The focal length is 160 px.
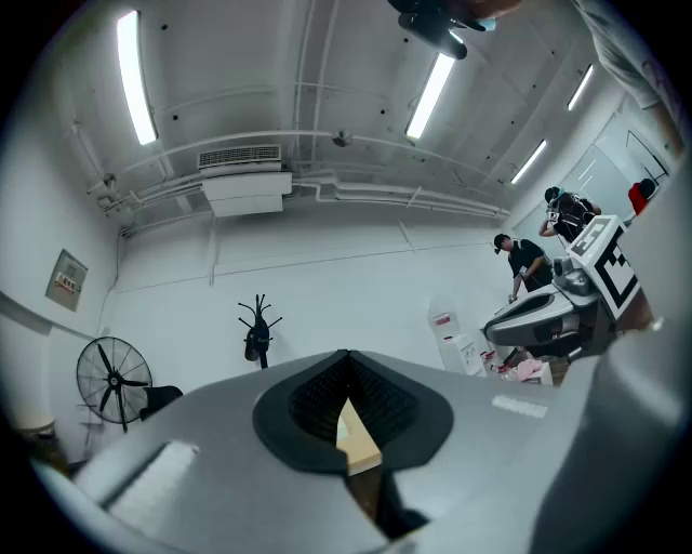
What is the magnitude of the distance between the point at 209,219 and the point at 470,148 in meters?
4.72

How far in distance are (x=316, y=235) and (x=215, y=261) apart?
1231 mm

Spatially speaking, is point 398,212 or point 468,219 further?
point 468,219

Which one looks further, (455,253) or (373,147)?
(455,253)

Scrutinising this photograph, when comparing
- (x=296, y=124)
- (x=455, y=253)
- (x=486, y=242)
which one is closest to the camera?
(x=296, y=124)

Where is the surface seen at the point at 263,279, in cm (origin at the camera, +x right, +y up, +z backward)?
(-88.0, -6.5, -157.7)

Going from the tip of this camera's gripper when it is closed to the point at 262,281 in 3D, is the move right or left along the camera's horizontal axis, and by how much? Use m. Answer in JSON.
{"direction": "left", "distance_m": 0.894}

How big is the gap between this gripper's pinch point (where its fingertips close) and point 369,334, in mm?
1564

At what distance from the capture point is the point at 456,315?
5.158 ft

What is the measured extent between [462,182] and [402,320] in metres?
3.34

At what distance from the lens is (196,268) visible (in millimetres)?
1422

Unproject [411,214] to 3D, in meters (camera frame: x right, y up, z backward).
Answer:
(1.117, 1.042, -2.701)

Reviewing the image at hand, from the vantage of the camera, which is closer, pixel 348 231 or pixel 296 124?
pixel 296 124

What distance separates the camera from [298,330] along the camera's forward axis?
1.43 meters

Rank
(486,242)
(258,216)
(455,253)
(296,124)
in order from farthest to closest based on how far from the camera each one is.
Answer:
(486,242), (455,253), (258,216), (296,124)

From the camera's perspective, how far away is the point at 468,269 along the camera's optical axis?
94.05 inches

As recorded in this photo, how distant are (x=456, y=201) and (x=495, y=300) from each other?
1863mm

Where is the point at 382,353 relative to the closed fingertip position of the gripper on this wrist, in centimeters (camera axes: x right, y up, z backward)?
(32.5, -73.3, -138.5)

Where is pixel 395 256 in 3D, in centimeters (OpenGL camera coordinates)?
(62.5, 22.1, -212.6)

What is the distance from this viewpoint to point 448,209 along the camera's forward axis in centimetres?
253.4

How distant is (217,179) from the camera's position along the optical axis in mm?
1224

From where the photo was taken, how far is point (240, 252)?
1.66 metres

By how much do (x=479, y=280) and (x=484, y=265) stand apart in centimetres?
53.1

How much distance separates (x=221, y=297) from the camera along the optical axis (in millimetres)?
1377

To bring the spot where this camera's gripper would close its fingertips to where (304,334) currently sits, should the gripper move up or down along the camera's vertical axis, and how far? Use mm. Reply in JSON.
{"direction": "down", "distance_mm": 513}

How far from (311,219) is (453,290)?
222.4 cm

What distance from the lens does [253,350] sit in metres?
1.20
